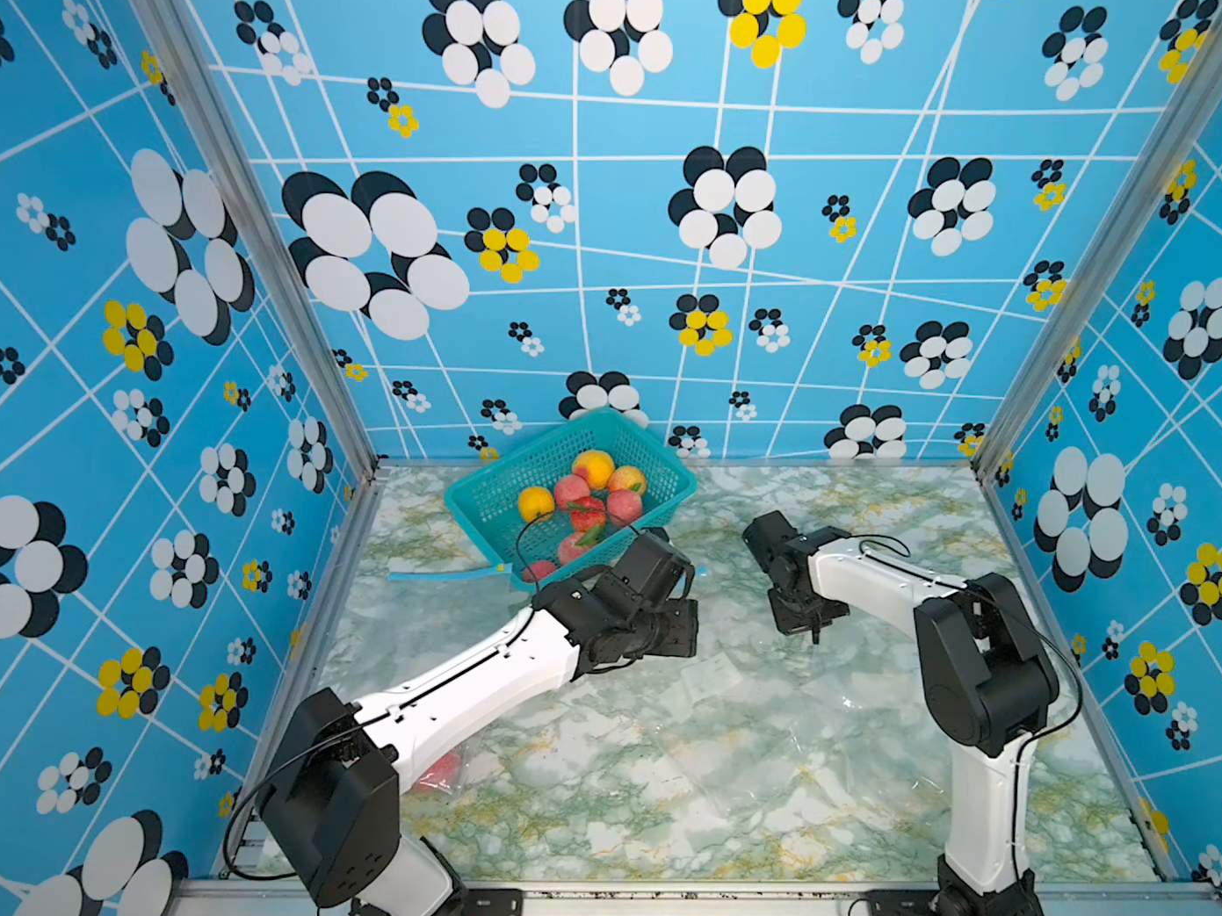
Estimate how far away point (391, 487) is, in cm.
119.8
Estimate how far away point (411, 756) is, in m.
0.44
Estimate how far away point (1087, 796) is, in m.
0.85
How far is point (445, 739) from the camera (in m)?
0.48
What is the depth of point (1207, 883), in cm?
78.4
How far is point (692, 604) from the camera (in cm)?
75.3
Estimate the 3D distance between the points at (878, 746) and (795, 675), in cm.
14.5
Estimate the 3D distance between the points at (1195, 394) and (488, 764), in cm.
102.4
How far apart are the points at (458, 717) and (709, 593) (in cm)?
61.6
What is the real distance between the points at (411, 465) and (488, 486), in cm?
24.1
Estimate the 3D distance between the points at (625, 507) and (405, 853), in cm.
64.6
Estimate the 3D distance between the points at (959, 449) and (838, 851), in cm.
79.2
